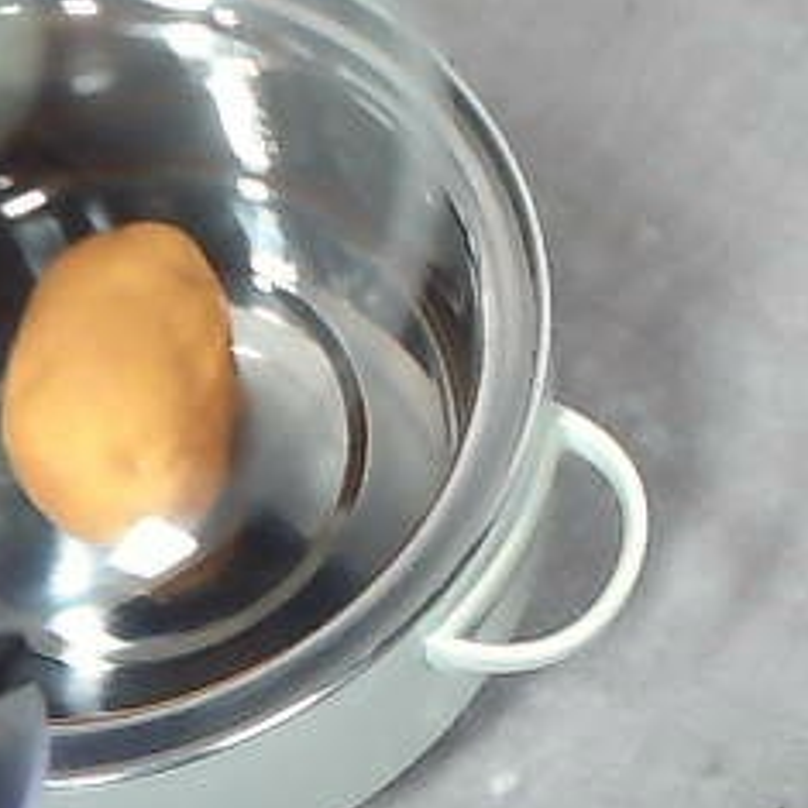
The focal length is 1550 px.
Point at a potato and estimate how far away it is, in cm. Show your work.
Pixel: (118, 404)
Opposite edges: (99, 235), (133, 522)
Apparent size = √((133 - 99)² + (522 - 235)²) = 289 px
Physical size ≈ 8.2 cm
Distance = focal length × physical size / apparent size = 1550 × 8.2 / 289 = 44.0 cm
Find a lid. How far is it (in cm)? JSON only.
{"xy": [379, 238], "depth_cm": 45.3}
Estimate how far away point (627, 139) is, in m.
0.581
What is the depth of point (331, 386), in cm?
48.0
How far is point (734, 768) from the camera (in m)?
0.484
